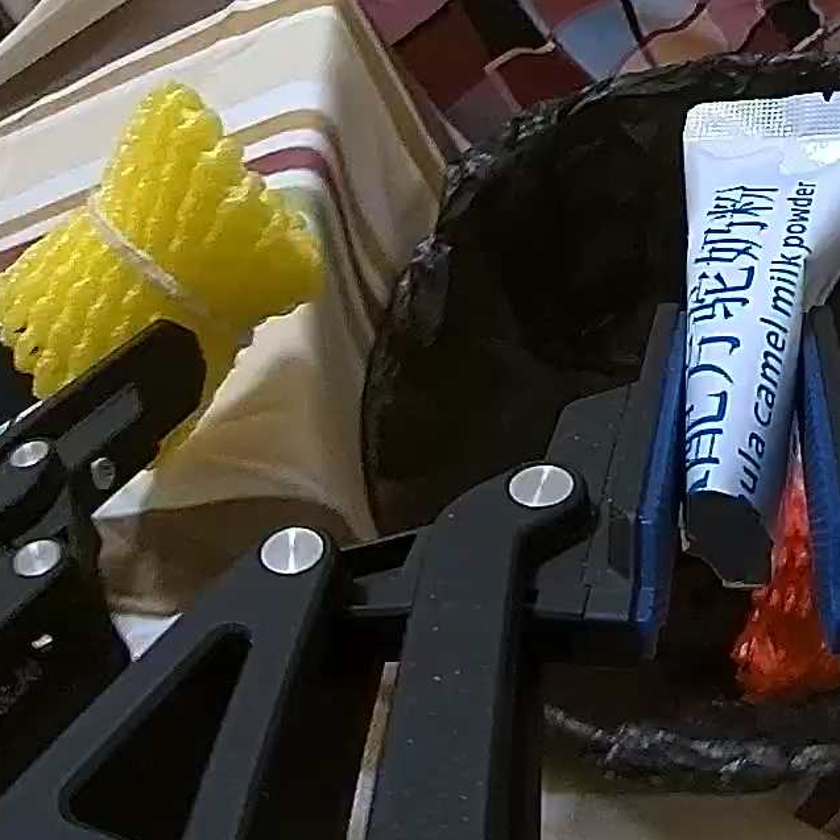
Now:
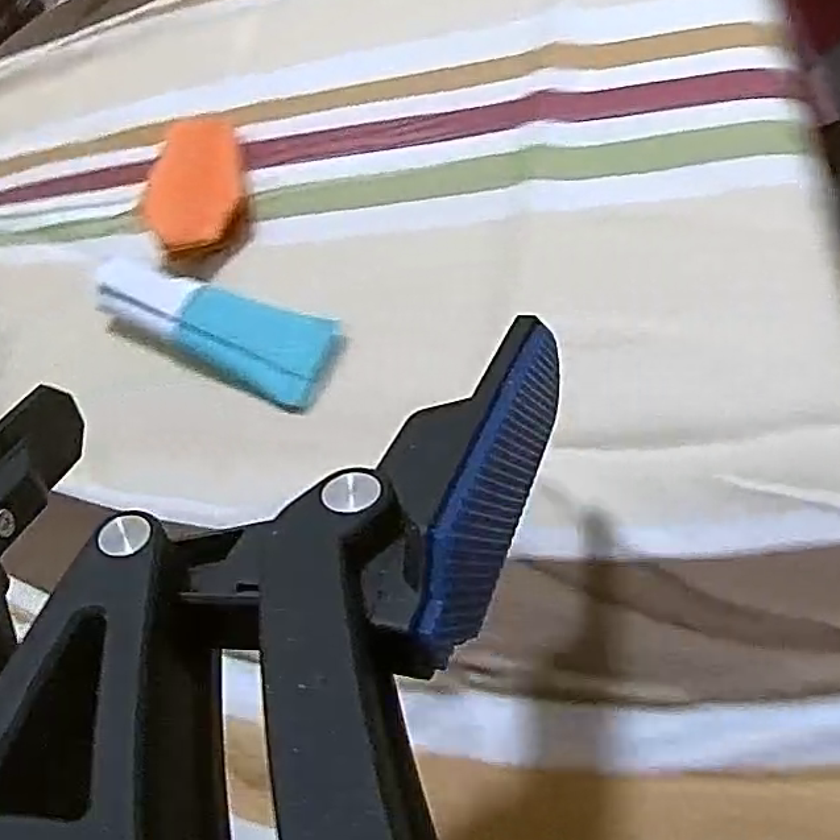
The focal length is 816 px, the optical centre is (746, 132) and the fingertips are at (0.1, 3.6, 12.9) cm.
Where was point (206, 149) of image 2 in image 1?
out of view
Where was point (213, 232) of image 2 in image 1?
out of view
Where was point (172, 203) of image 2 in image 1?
out of view
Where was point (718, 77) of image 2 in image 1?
[270, 156]
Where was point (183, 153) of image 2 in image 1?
out of view
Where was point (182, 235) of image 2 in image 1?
out of view
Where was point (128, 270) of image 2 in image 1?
out of view
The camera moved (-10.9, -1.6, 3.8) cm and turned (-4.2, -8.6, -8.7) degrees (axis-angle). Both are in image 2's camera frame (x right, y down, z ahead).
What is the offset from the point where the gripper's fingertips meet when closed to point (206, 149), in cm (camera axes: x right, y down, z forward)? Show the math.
Same point in image 1: out of view, so can't triangulate
Depth ≈ 20.8 cm
Right of the camera ≈ -16.4 cm
Down from the camera ≈ 0.5 cm
From the fingertips = (right, down, depth) - fingertips = (-16.4, 0.5, 20.8) - (0.1, 3.6, 12.9) = (-16.5, -3.1, 7.9) cm
Between the fingers? no
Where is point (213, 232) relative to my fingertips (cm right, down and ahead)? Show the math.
Same point in image 1: out of view, so can't triangulate
Depth ≈ 18.7 cm
Right of the camera ≈ -14.6 cm
Down from the camera ≈ 2.7 cm
From the fingertips = (right, down, depth) - fingertips = (-14.6, 2.7, 18.7) - (0.1, 3.6, 12.9) = (-14.7, -0.9, 5.8) cm
Between the fingers? no
